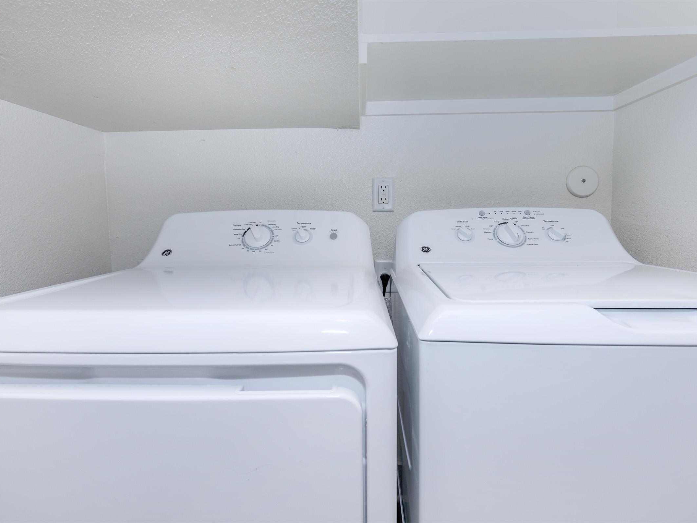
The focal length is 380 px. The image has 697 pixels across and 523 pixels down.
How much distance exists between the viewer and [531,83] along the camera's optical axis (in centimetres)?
114

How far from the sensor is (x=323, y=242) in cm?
105

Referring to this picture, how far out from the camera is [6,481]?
0.53m

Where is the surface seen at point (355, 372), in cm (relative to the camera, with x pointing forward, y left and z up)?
(51, -1, -15)

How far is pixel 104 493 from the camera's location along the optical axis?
1.69 feet

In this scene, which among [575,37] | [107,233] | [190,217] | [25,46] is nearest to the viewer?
[25,46]

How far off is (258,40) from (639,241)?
3.92ft

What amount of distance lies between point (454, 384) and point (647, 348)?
0.25 m

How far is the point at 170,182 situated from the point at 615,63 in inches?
54.8

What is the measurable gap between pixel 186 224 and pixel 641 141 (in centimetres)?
136

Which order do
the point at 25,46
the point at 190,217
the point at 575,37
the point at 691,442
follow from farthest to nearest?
the point at 190,217, the point at 575,37, the point at 25,46, the point at 691,442

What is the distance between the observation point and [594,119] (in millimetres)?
1268

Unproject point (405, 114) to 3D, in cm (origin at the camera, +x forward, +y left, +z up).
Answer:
(128, -19, 49)

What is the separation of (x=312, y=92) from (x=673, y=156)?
0.97 meters

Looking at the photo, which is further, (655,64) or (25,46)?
(655,64)

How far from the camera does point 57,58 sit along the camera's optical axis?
763 millimetres

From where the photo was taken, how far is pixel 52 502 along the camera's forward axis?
52 cm

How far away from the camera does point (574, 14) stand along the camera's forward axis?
951 millimetres

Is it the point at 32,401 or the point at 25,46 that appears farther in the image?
the point at 25,46

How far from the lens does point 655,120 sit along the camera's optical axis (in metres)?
1.08

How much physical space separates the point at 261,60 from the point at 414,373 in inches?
26.8

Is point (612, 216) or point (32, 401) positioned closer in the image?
point (32, 401)

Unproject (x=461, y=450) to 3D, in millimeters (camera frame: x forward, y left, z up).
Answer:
(515, -152, -256)
